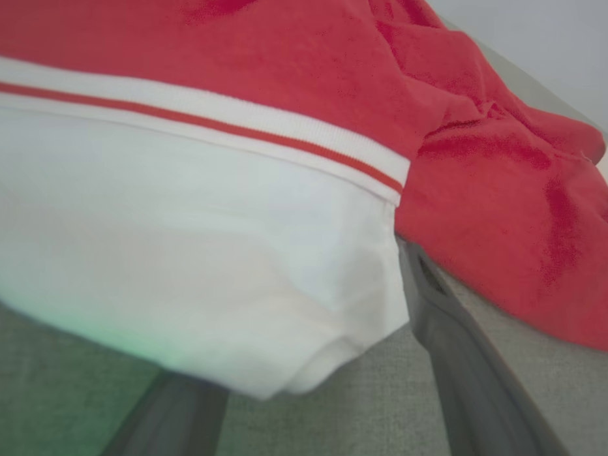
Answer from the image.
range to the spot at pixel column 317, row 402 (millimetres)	97
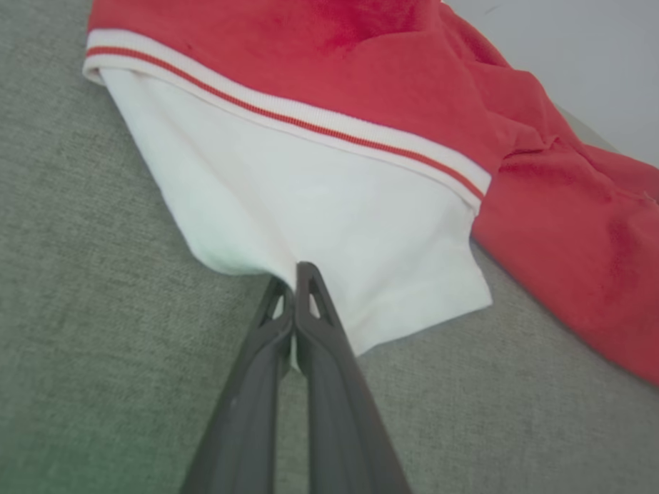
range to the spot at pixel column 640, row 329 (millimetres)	194
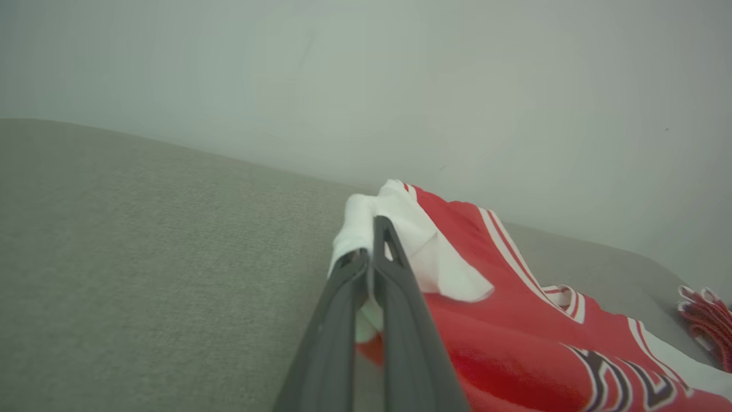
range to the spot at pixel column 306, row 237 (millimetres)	241
